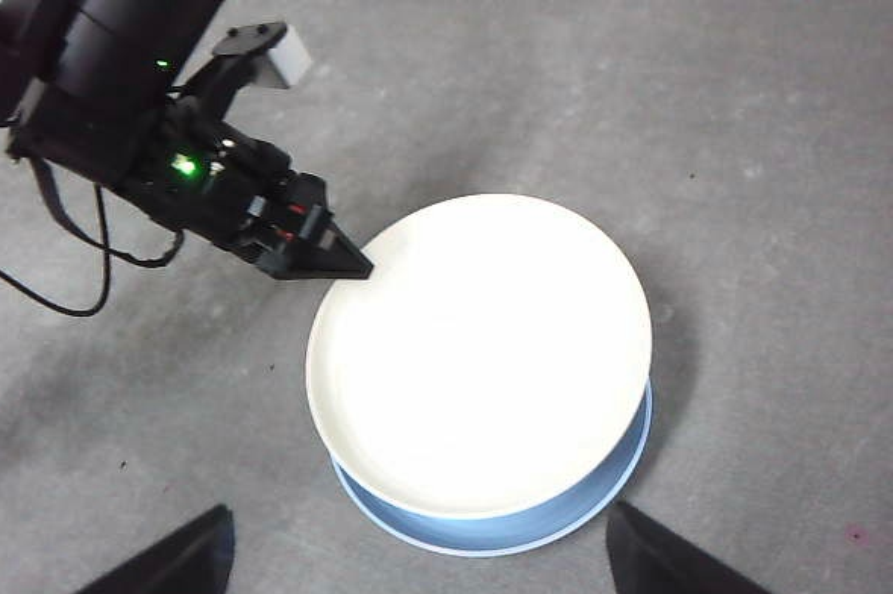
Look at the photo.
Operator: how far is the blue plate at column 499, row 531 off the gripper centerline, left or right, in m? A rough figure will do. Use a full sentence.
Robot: The side offset from the fingertips to the blue plate at column 499, row 531 works out to 0.04 meters right.
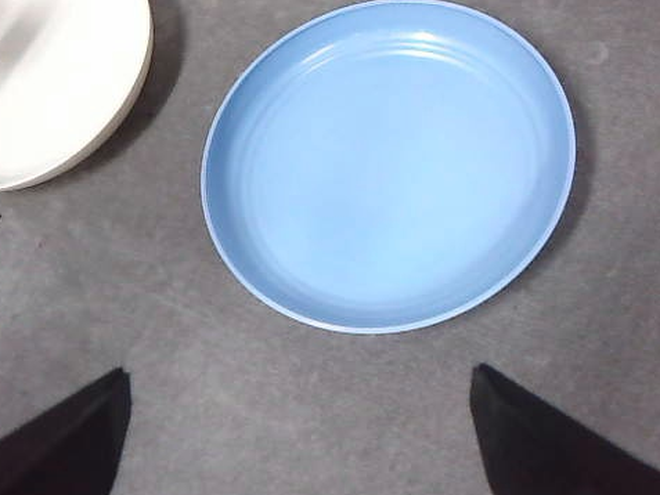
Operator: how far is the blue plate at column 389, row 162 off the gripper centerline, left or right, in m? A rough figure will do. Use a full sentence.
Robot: The side offset from the fingertips to the blue plate at column 389, row 162 works out to 0.05 meters right.
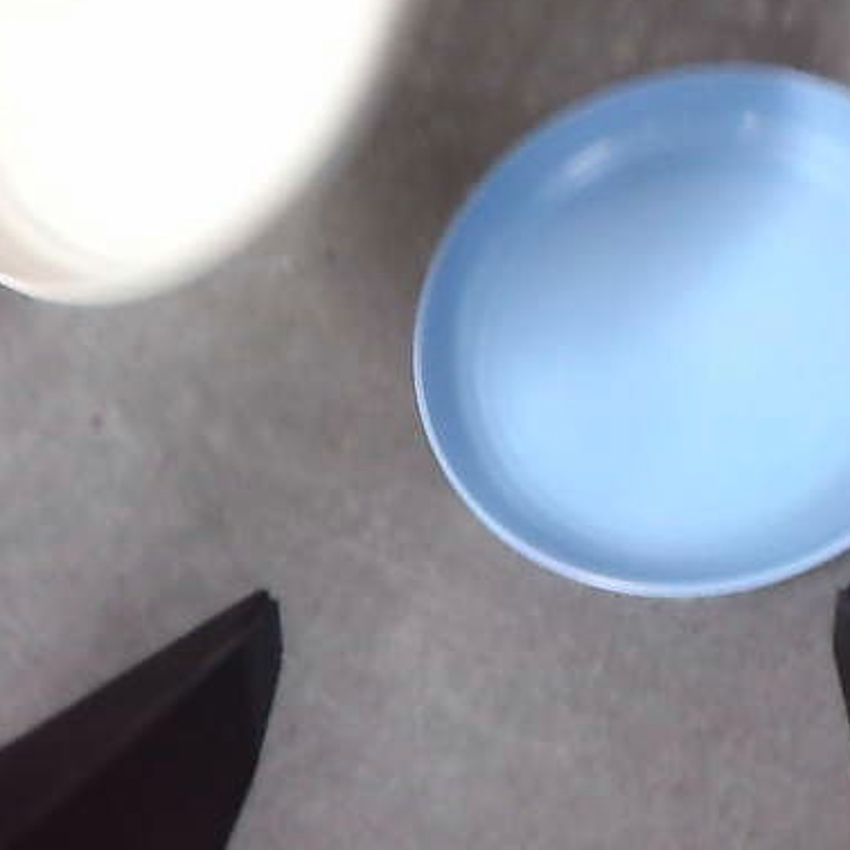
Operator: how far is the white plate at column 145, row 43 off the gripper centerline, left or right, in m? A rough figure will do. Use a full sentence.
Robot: The side offset from the fingertips to the white plate at column 145, row 43 works out to 0.12 meters left.
